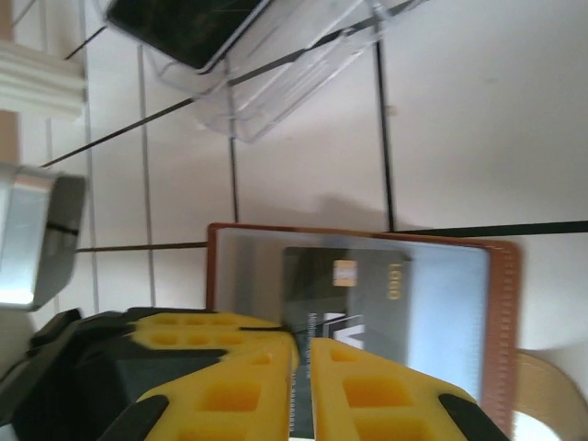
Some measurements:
Using depth, how far is the spot at pixel (116, 105) from the spot at pixel (354, 378)? Tell me briefly.
=> I'd say 324 mm.
Using depth, how far is the spot at pixel (28, 173) from the spot at pixel (82, 333)? Tell me briefly.
=> I'd say 64 mm.
Using depth, how far is the spot at pixel (206, 190) from the spot at pixel (216, 75)? Tell me briefly.
=> I'd say 74 mm.
Say whether the spot at pixel (153, 120) is located less than 200 mm from the camera that shot this.
=> no
Does the spot at pixel (216, 75) fall at a range of less than 110 mm from the camera?
=> no
How far is the spot at pixel (82, 333) from where the picture was taken? Tell me briefly.
=> I'd say 136 mm.
At what distance from the camera does the spot at pixel (28, 173) appear? Tell me briefly.
=> The camera is 105 mm from the spot at pixel (28, 173).
From the camera, how far is the spot at pixel (206, 190)? Tell me briefly.
=> Looks like 241 mm.
